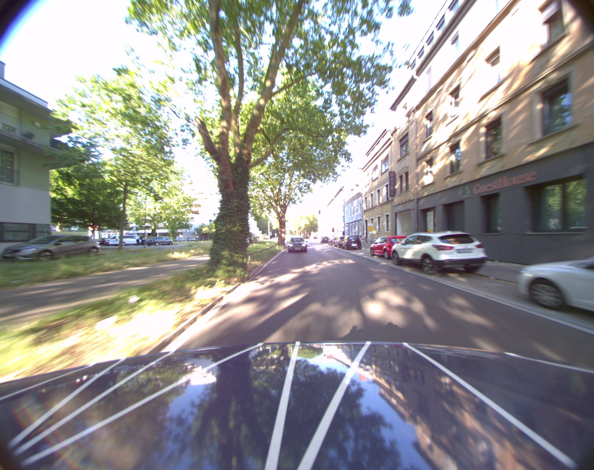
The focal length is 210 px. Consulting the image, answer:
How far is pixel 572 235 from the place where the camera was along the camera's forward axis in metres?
7.41

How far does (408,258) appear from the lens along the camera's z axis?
9207 millimetres

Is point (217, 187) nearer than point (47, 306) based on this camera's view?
No

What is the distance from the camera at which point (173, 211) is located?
4737 centimetres

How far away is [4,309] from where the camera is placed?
4.16 meters

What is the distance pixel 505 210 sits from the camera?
958 cm

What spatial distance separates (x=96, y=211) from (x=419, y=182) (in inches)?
1194

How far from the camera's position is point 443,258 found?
23.7 ft

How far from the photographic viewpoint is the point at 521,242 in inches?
349

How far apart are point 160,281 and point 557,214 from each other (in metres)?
14.8

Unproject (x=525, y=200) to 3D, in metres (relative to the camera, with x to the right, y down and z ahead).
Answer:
(9.59, -1.55, 8.81)

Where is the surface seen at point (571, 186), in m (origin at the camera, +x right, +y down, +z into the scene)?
(10.17, -1.87, 7.75)

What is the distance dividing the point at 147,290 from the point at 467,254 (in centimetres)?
999

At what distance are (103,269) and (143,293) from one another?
4.27 metres

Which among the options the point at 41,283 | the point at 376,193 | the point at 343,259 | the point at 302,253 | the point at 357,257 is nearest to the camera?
the point at 41,283

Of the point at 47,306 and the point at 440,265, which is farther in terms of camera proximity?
the point at 440,265

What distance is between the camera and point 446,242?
7481mm

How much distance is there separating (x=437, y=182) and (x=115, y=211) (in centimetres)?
3012

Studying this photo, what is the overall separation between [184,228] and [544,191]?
7917cm

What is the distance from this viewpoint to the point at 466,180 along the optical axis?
11875 mm

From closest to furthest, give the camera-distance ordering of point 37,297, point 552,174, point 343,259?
1. point 37,297
2. point 552,174
3. point 343,259

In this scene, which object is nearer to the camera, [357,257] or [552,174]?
[552,174]

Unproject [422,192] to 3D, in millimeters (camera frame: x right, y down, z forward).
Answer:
(9675, -3476, 16181)
